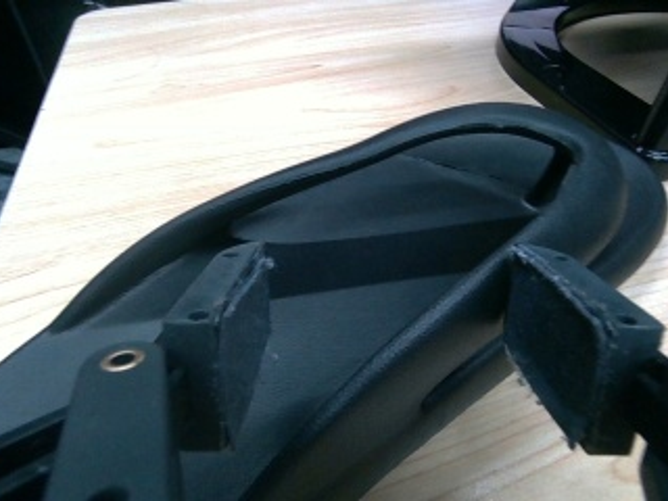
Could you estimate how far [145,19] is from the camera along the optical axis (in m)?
0.39

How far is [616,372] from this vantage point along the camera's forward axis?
0.220ft

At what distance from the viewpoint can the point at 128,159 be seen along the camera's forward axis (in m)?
0.24

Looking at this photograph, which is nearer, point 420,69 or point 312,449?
point 312,449

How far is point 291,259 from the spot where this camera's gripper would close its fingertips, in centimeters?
7.0

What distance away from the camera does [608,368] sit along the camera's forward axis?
0.07 meters

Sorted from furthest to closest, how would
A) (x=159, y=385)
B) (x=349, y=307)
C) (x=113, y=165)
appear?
(x=113, y=165) > (x=349, y=307) > (x=159, y=385)

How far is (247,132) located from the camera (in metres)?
0.26

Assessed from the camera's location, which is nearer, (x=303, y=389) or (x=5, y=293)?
(x=303, y=389)

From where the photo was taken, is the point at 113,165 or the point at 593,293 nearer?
the point at 593,293

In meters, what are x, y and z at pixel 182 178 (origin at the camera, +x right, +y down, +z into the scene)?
(-0.076, -0.036, 0.230)

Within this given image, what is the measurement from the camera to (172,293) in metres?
0.17

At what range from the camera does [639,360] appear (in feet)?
0.22

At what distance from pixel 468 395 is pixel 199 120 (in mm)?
227

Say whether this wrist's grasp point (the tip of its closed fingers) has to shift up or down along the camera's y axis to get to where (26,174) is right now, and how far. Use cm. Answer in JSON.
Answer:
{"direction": "up", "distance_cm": 4.7}

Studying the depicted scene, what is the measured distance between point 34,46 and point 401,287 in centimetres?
122.1

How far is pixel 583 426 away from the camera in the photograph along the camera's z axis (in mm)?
71

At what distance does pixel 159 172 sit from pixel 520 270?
19.5 cm

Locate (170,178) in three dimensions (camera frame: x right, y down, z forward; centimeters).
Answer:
(-8.2, -3.6, 23.0)

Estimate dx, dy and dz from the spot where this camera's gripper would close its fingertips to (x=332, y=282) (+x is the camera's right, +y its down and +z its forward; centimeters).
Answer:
(-1.3, 0.5, 5.8)

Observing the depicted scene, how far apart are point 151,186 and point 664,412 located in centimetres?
22.1

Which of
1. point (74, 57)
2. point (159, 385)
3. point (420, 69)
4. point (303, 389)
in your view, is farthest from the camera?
point (74, 57)

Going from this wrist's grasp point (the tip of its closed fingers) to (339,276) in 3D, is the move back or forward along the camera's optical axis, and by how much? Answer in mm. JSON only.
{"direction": "forward", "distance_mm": 58}

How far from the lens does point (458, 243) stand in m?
0.17

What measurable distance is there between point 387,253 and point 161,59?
257mm

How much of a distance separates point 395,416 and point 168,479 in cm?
5.7

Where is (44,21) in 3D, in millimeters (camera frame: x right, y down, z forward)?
(-652, -516, 1031)
